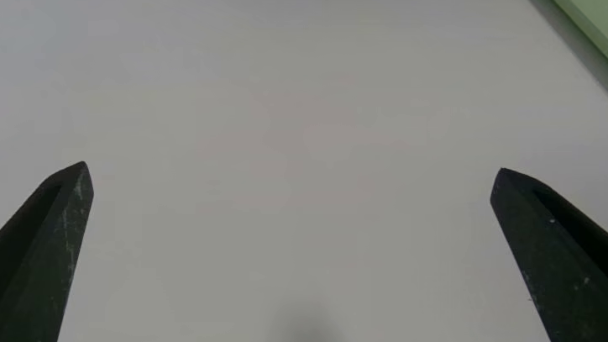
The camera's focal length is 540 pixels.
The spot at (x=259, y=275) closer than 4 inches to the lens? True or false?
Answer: False.
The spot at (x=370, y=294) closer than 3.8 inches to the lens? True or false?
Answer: False.
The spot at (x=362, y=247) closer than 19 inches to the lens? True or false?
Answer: True.
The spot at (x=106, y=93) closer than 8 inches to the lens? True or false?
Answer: False.
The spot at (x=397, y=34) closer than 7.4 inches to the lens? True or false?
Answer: False.
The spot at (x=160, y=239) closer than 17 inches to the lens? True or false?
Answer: True.
